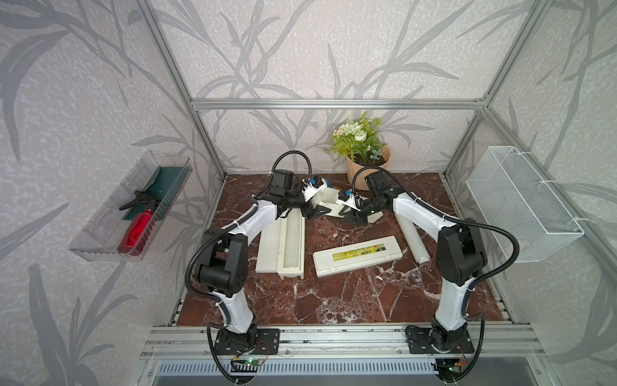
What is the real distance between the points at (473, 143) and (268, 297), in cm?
108.3
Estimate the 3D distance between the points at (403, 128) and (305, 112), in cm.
45.1
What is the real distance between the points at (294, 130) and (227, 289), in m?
0.768
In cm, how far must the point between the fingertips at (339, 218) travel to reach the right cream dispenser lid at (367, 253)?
18.2
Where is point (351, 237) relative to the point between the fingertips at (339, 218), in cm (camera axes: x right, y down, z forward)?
5.7, 9.0, 11.8
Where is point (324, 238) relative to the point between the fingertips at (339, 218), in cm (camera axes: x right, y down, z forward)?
-5.5, 9.5, 11.7
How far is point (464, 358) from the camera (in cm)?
71.1
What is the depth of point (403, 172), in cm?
124.8
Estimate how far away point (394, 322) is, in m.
0.791
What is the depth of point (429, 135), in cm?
111.3
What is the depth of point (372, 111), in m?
1.011
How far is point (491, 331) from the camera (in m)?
0.789
